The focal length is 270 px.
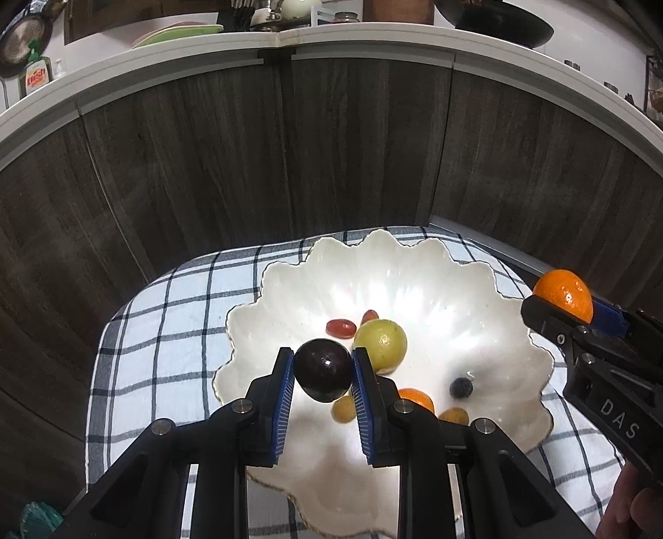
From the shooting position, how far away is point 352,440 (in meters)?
0.191

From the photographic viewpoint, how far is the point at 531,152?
0.342 metres

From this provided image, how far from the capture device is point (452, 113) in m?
0.388

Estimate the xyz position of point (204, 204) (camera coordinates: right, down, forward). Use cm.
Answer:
(-25.5, -13.6, 49.9)

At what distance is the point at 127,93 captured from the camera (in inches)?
10.21

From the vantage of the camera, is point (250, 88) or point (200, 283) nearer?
point (200, 283)

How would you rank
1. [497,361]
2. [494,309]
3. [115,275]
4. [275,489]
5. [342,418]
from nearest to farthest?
1. [275,489]
2. [342,418]
3. [497,361]
4. [494,309]
5. [115,275]

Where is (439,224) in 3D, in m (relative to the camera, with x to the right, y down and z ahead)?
(0.230, -0.097, 0.541)

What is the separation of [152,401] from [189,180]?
395 millimetres

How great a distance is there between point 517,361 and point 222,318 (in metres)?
0.314

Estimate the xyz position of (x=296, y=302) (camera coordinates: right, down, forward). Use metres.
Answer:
(-0.034, 0.032, 0.263)

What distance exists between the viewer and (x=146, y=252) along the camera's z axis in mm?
412

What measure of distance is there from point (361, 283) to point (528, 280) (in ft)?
1.424

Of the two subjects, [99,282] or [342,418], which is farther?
[99,282]

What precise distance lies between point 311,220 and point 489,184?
0.475m

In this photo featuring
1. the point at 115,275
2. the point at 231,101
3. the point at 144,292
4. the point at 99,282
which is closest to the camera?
the point at 144,292

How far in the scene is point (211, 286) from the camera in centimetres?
32.3

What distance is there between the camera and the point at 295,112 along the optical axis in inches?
21.91

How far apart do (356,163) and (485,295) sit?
41.7 cm

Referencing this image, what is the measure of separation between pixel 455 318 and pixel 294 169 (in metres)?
0.552

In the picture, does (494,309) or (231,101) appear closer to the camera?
(494,309)

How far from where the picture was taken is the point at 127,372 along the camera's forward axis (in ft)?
0.729

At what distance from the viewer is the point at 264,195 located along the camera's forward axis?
2.124 feet
